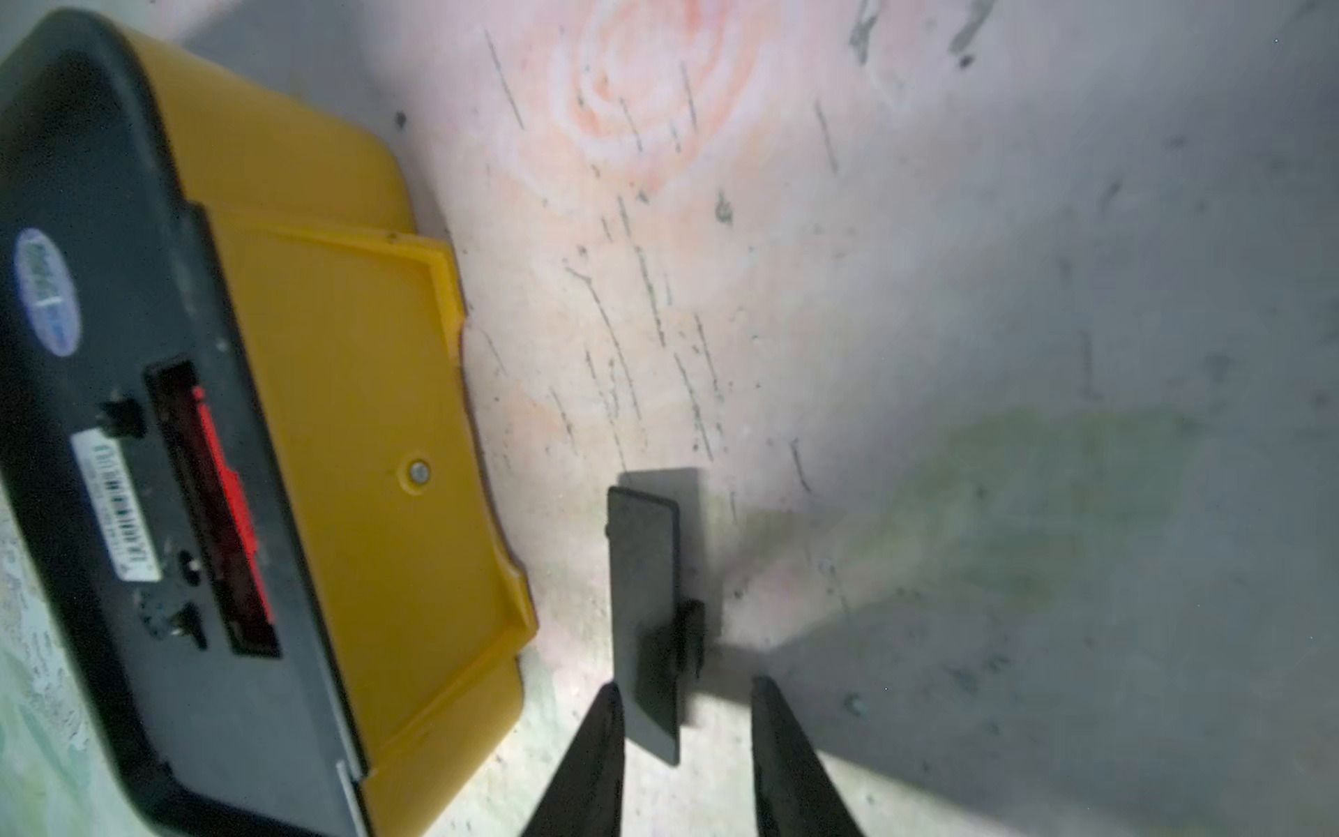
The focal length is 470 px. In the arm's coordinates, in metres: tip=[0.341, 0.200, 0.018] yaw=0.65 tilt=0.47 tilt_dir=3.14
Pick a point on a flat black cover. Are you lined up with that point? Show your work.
Flat black cover: pixel (646, 579)
Where the gripper would land: (680, 696)
Gap right in the image ≈ -0.008 m
Gap up in the image ≈ 0.022 m
Image right, in the arm's axes = (cos(yaw), sin(yaw)) = (cos(0.65), sin(0.65)) = (0.796, 0.605)
Image up, in the arm's axes = (-sin(yaw), cos(yaw)) = (-0.605, 0.796)
Move = gap right × image right + gap up × image up = -0.008 × (0.796, 0.605) + 0.022 × (-0.605, 0.796) = (-0.020, 0.013) m
New position = tip + move = (0.341, 0.200) + (-0.020, 0.013) = (0.321, 0.213) m
Distance to move = √((-0.020)² + 0.013²) = 0.024 m
Lined up (within 0.02 m)? 0.024 ≥ 0.02, so no
